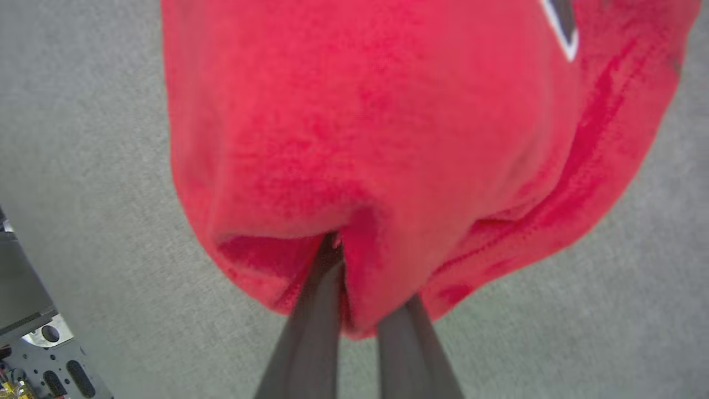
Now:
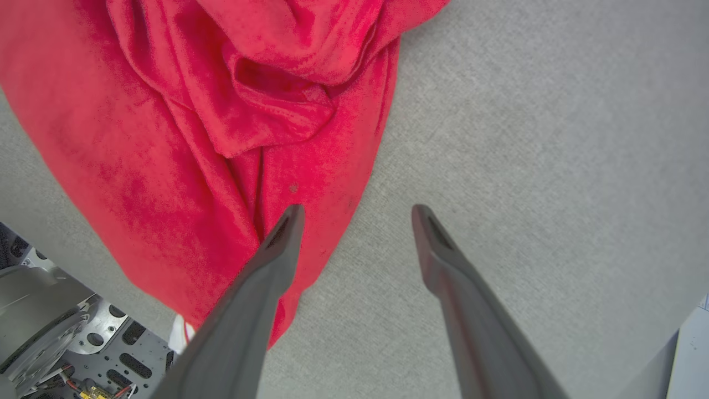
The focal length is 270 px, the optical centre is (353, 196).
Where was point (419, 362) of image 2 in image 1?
out of view
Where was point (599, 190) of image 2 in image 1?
out of view
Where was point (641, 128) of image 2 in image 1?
out of view
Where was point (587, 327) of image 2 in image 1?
out of view
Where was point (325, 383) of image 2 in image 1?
out of view
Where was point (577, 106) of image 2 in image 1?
out of view
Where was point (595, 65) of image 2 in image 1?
out of view
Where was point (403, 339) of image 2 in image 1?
out of view
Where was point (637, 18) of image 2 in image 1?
out of view
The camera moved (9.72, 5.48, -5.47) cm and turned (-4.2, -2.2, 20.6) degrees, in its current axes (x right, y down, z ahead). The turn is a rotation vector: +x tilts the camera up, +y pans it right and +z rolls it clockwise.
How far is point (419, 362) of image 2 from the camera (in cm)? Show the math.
Match in image 1: out of view, so can't triangulate
Depth by eye ≈ 20.3 cm
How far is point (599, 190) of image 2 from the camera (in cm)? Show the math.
Match in image 1: out of view, so can't triangulate
Depth by eye ≈ 19.1 cm
